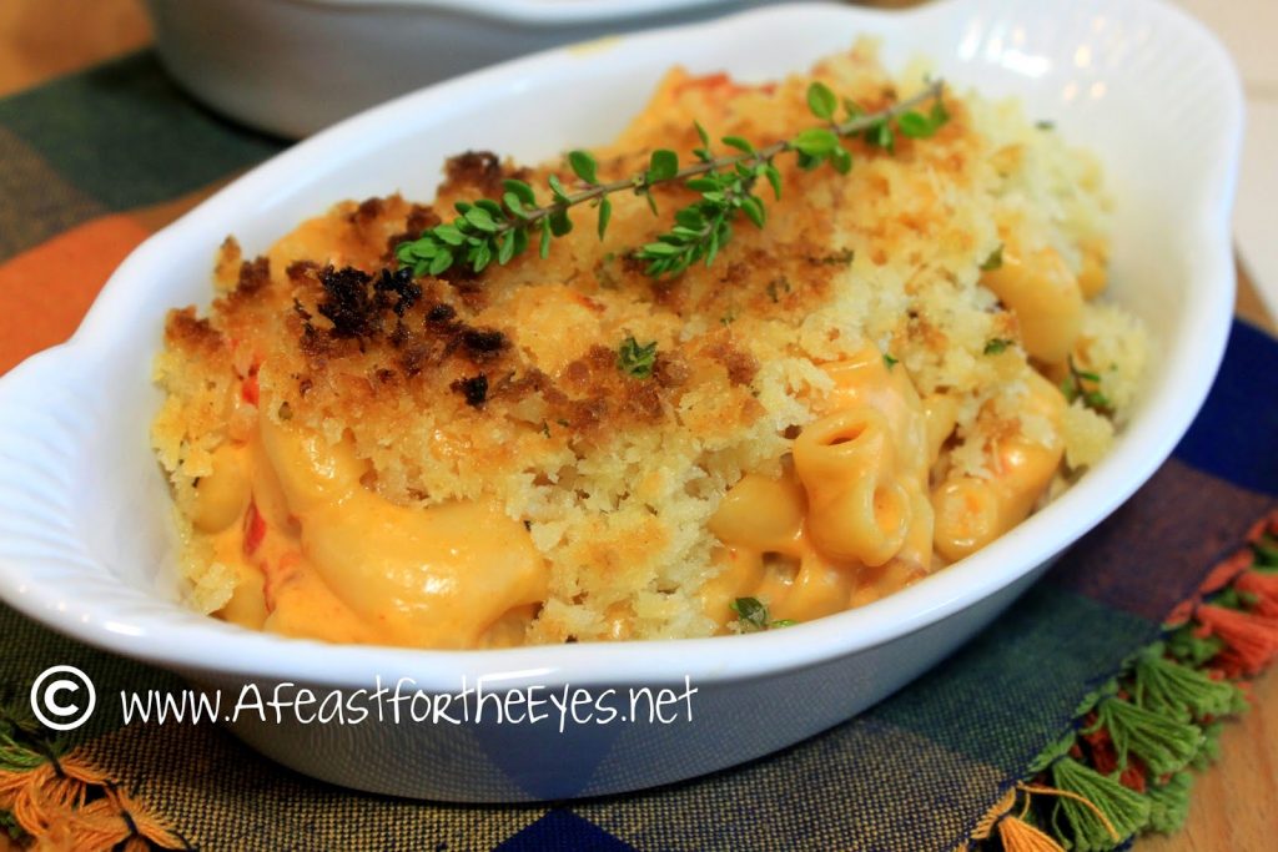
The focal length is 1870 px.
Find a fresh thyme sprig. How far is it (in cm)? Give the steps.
Position in the image: (695, 218)
Edges: (401, 261), (945, 115)
Size in pixels = √((945 − 401)² + (261 − 115)²) = 563 px
Physical size ≈ 8.6 cm
Distance = focal length × physical size ÷ size in pixels = 1870 × 8.6 ÷ 563 = 28.6 cm
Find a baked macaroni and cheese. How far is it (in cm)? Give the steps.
Position in the image: (652, 381)
Edges: (176, 488), (1105, 281)
Size in pixels = √((1105 − 176)² + (488 − 281)²) = 952 px
Physical size ≈ 13.9 cm
Distance = focal length × physical size ÷ size in pixels = 1870 × 13.9 ÷ 952 = 27.3 cm
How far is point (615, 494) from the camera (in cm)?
26.6
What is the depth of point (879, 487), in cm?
26.8
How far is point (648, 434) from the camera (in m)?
0.263
